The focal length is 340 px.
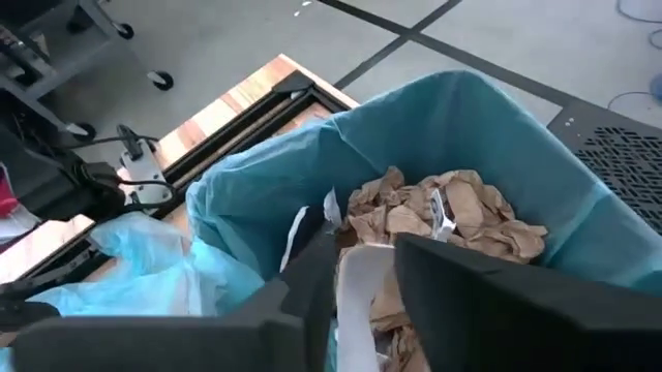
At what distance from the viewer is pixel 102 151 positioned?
6.681ft

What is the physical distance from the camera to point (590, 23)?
1512mm

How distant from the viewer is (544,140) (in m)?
0.166

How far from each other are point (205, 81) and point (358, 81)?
1.062m

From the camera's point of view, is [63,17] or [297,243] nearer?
[297,243]

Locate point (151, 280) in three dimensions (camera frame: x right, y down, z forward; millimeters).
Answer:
(-236, 120, 434)

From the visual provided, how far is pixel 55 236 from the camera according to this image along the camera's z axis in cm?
57.6

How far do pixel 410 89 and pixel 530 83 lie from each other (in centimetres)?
150.5

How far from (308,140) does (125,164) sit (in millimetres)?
525

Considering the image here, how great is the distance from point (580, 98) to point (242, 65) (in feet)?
6.010

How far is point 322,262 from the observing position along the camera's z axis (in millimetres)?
81

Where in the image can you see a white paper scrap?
(356, 300)

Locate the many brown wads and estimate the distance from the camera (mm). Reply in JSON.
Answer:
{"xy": [454, 211], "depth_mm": 207}

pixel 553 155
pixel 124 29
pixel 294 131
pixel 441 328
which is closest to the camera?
pixel 441 328

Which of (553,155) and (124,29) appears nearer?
(553,155)

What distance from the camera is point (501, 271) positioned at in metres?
0.062

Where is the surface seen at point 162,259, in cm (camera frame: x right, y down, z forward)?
(-22.8, 9.6, 44.7)

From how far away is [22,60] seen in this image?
1971 millimetres

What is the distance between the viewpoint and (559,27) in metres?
1.553
